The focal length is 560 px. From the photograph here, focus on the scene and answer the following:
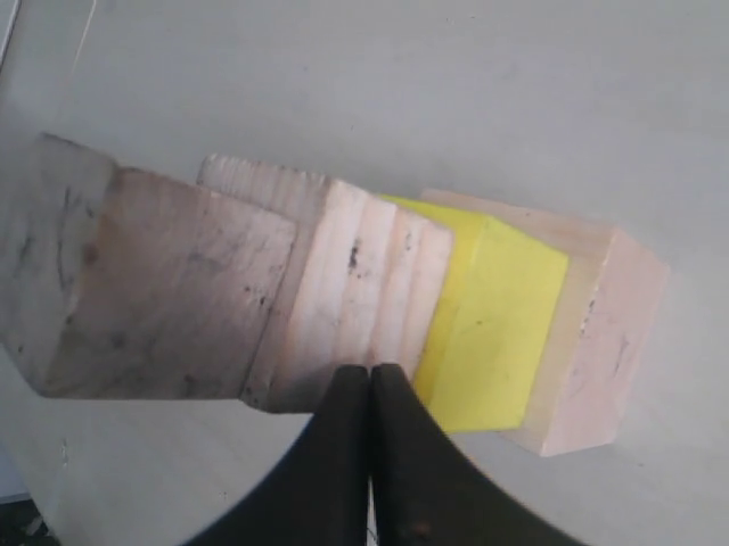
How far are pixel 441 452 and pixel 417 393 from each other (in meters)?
0.065

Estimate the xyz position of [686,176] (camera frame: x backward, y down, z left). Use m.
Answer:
(-0.246, -0.032, -0.140)

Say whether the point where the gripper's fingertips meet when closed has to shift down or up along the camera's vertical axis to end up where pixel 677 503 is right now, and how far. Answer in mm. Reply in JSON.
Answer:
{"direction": "down", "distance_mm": 66}

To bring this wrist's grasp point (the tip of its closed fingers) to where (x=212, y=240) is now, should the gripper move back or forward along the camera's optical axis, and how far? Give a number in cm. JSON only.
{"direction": "back", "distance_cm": 2.0}

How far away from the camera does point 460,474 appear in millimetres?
76

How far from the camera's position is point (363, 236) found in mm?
121

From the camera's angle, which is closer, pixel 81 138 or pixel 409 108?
pixel 409 108

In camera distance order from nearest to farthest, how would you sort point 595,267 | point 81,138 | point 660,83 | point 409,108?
1. point 595,267
2. point 660,83
3. point 409,108
4. point 81,138

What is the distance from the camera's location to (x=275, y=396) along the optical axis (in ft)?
0.371

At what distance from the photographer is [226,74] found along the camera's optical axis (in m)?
0.492

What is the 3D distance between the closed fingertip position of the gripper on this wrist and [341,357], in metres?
0.012

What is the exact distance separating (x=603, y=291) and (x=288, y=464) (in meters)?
0.140

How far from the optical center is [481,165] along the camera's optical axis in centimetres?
31.1

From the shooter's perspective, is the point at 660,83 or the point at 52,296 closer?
the point at 52,296

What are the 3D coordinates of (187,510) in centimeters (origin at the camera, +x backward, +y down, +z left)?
(-41.2, 18.9, 12.7)

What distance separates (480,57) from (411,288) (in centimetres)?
23.2

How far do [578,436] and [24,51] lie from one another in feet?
3.067

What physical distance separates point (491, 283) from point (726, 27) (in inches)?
7.42

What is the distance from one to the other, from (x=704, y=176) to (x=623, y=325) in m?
0.082

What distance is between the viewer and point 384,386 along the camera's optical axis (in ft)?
0.342

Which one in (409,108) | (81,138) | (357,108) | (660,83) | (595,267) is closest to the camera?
(595,267)

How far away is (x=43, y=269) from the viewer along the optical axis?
0.308 ft

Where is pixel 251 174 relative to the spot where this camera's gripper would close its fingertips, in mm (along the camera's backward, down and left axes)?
(-6, -51, 27)

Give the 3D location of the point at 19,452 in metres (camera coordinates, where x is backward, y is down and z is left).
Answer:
(-0.598, 0.213, 0.362)

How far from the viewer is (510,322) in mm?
167

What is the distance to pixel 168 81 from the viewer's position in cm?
55.3

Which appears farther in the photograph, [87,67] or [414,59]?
[87,67]
